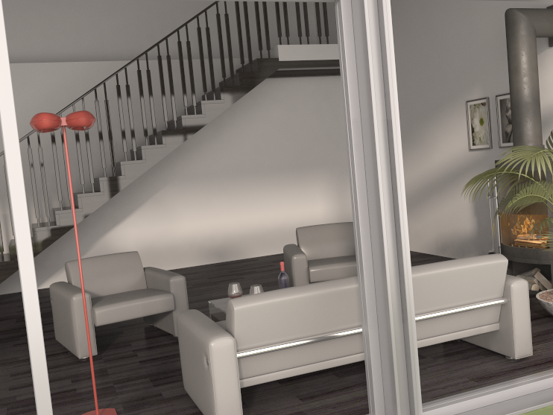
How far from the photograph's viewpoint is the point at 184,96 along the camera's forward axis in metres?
8.65

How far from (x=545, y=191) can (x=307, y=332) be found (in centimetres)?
222

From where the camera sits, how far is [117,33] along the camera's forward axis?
1028 centimetres

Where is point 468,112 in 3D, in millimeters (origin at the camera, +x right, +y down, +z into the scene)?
(2247, -1117, 7621)

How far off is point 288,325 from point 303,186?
6.79 metres

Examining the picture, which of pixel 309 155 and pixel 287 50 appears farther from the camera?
pixel 309 155

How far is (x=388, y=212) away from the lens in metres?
3.21

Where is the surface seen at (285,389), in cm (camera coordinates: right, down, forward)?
(5, 113, 411)

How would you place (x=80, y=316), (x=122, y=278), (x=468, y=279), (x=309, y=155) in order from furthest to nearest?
(x=309, y=155) → (x=122, y=278) → (x=80, y=316) → (x=468, y=279)

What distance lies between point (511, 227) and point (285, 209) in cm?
437

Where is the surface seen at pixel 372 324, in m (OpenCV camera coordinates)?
(0.48, 0.59, 3.28)

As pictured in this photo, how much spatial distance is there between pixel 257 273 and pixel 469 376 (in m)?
4.85

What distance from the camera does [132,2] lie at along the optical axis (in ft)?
33.9

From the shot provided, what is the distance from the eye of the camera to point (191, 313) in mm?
4046

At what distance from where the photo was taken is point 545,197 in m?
4.75

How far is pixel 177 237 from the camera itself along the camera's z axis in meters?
9.68

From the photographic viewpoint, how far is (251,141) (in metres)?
10.0

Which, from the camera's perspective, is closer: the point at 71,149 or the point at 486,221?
the point at 486,221

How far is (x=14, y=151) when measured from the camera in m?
2.63

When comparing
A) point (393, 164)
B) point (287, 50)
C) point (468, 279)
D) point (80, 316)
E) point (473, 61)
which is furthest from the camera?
point (287, 50)

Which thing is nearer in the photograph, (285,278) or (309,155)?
(285,278)

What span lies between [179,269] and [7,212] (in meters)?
2.39

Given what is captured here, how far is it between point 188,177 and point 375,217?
6755mm
